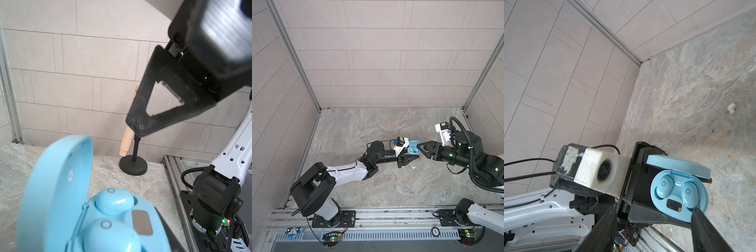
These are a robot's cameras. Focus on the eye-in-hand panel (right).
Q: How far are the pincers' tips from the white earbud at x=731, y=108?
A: 39.7 cm.
